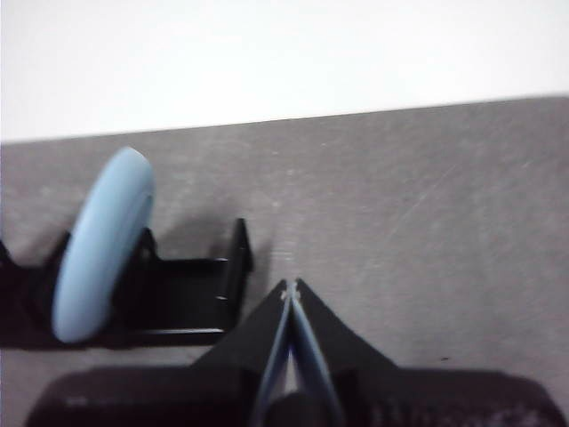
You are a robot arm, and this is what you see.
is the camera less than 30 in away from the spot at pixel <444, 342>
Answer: Yep.
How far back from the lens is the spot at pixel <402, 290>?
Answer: 17.6 in.
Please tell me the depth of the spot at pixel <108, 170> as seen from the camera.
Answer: 13.2 in.
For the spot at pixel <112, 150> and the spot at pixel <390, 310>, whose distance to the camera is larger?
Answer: The spot at pixel <112, 150>.
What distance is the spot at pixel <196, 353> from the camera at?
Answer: 16.2 in.
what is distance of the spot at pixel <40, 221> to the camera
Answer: 24.3 in.
